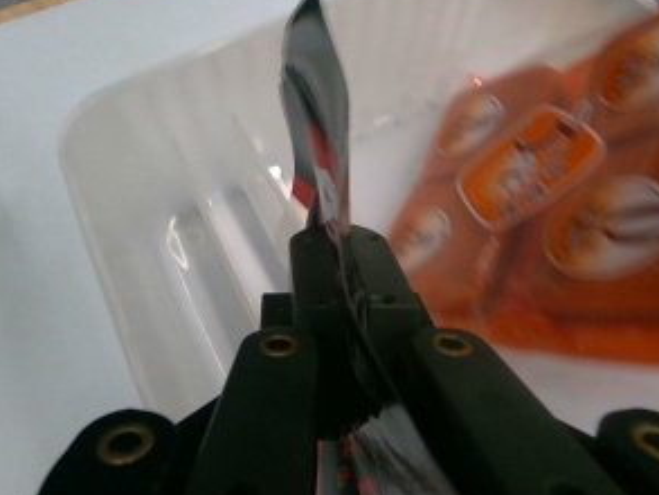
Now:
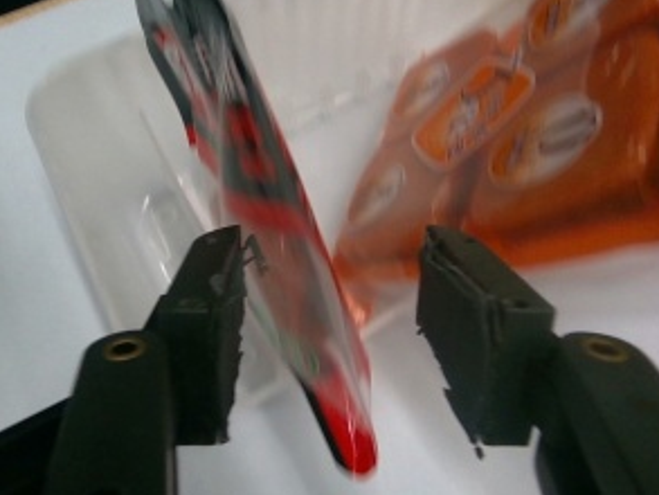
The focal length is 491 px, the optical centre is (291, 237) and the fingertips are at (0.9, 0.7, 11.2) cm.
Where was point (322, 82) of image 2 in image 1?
[363, 103]
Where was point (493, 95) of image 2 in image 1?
[553, 153]
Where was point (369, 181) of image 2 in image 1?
[407, 222]
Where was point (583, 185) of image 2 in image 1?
out of view
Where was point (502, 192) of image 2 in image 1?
[561, 274]
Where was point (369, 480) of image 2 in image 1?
out of view
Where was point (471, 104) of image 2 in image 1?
[526, 157]
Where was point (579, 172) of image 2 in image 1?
[653, 277]
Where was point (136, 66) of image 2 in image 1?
[172, 99]
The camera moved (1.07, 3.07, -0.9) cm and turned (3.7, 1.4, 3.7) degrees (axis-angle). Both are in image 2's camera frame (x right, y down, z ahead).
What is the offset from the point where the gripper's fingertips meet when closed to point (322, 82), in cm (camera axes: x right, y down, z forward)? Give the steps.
Match in image 1: (363, 103)
Lens distortion: small
With the camera's turn undone = (363, 103) rotated by (-3.7, -1.4, -3.7) degrees = (342, 133)
Shift in y = 133 − 82 = 51 px
Pixels from centre = 133 − 237 = -104 px
Depth = (focal length × move down − pixels from centre × move ahead) ÷ shift = (491 × 3.07 − (-104) × (-0.9)) ÷ 51 = (1507.37 − 93.6) ÷ 51 = 1413.77 ÷ 51 = 27.7 cm
Right of the camera = (x − centre x) × depth ÷ focal length = (322 − 291) × 27.7 ÷ 491 = 1.7 cm
Down from the camera = (y − centre y) × depth ÷ focal length = (82 − 237) × 27.7 ÷ 491 = -8.7 cm
From the fingertips = (right, down, depth) − fingertips = (1.7, -8.7, 27.7) − (0.9, 0.7, 11.2) = (0.8, -9.4, 16.5) cm
Between the fingers? no
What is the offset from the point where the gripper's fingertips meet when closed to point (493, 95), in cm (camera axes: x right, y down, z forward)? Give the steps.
Match in image 1: (553, 153)
Lens distortion: small
With the camera's turn undone = (553, 153) rotated by (-3.7, -1.4, -3.7) degrees = (531, 170)
Shift in y = 170 − 95 = 75 px
Pixels from centre = 170 − 237 = -67 px
Depth = (focal length × move down − pixels from centre × move ahead) ÷ shift = (491 × 3.07 − (-67) × (-0.9)) ÷ 75 = (1507.37 − 60.3) ÷ 75 = 1447.07 ÷ 75 = 19.3 cm
Right of the camera = (x − centre x) × depth ÷ focal length = (493 − 291) × 19.3 ÷ 491 = 7.9 cm
Down from the camera = (y − centre y) × depth ÷ focal length = (95 − 237) × 19.3 ÷ 491 = -5.6 cm
From the fingertips = (right, down, depth) − fingertips = (7.9, -5.6, 19.3) − (0.9, 0.7, 11.2) = (7.0, -6.3, 8.1) cm
Between the fingers? no
